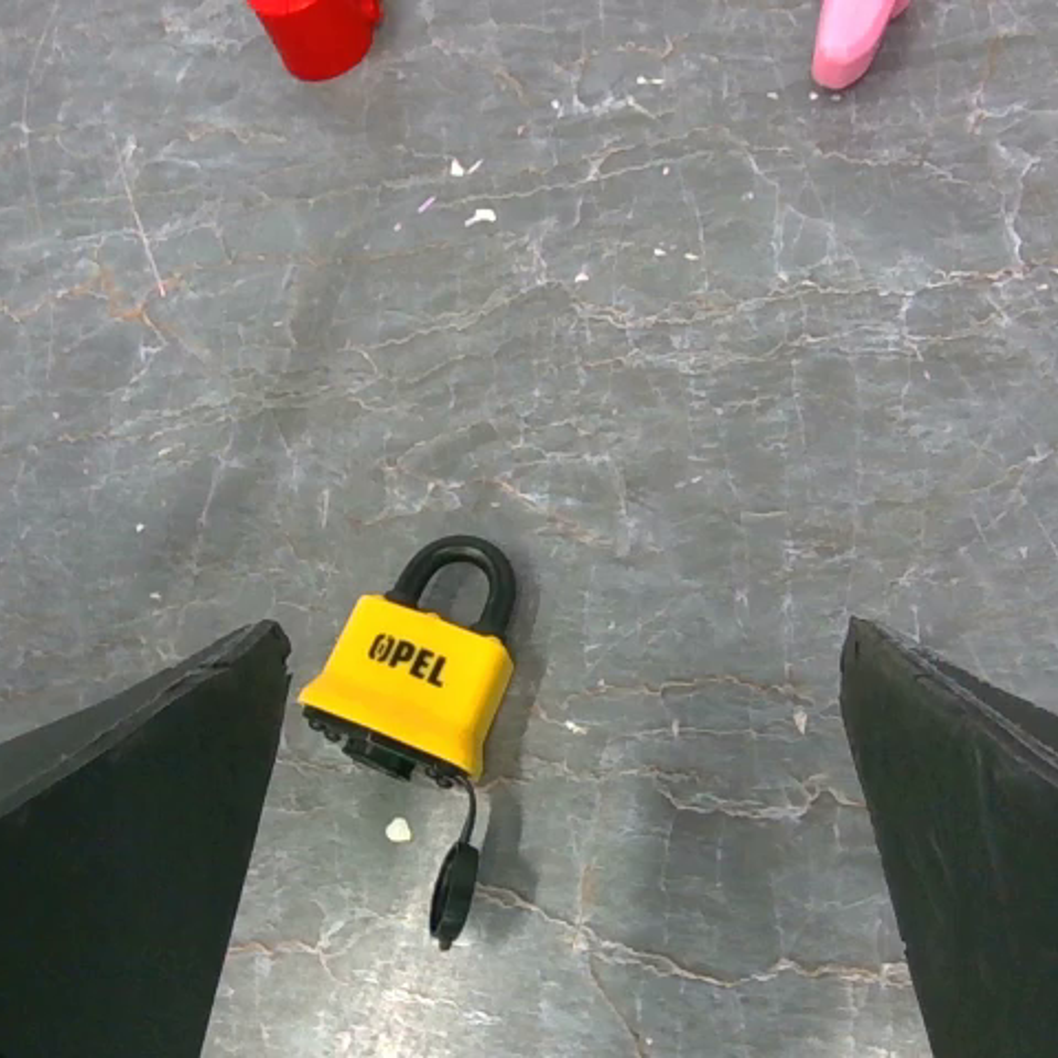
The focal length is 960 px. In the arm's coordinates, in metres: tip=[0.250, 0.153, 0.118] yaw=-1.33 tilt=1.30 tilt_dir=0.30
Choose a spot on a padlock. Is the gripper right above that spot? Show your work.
Padlock: at (400, 699)
Where the gripper would land: (654, 761)
Offset right in the picture: about -0.060 m
Offset up in the picture: about 0.014 m
Picture right, in the arm's axes = (cos(yaw), sin(yaw)) = (cos(-1.33), sin(-1.33)) = (0.238, -0.971)
Picture up, in the arm's axes = (-sin(yaw), cos(yaw)) = (0.971, 0.238)
Move = offset right * picture right + offset up * picture up = -0.060 * (0.238, -0.971) + 0.014 * (0.971, 0.238) = (-0.001, 0.062) m
Goal = tip + move = (0.250, 0.153) + (-0.001, 0.062) = (0.249, 0.215) m
Distance to move = sqrt((-0.001)^2 + 0.062^2) = 0.062 m
Lined up (within 0.02 m)? 0.062 >= 0.02, so no
